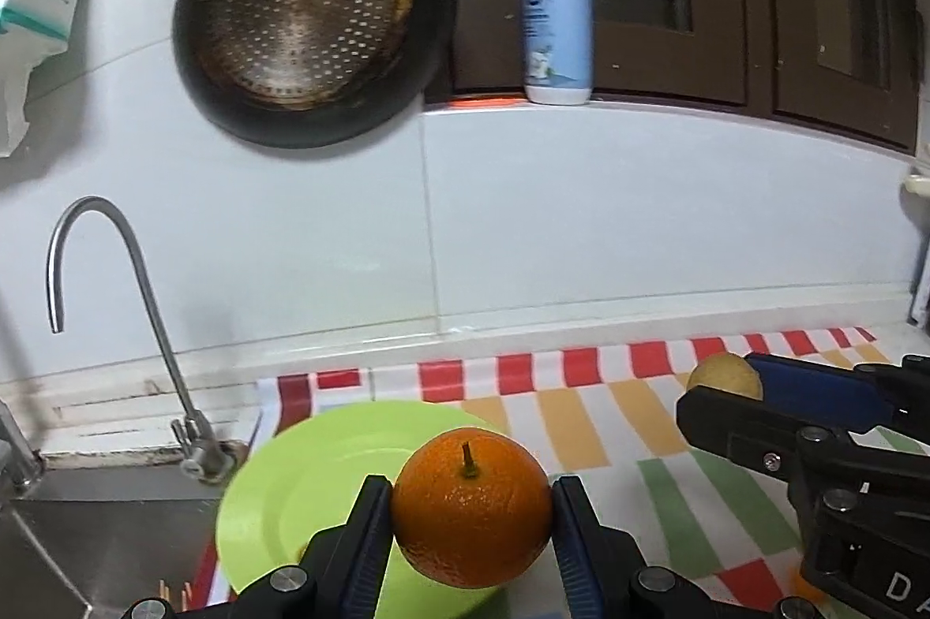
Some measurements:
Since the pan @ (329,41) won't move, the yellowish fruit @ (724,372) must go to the left in the image to meet it.
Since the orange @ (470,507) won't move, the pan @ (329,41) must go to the right in the image to meet it.
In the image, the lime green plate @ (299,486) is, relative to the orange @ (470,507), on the left.
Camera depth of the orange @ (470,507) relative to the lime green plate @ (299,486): closer.
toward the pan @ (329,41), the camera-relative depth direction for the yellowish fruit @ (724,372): farther
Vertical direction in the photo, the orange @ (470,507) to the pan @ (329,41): up.
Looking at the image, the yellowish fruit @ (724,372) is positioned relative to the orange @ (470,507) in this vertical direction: up.
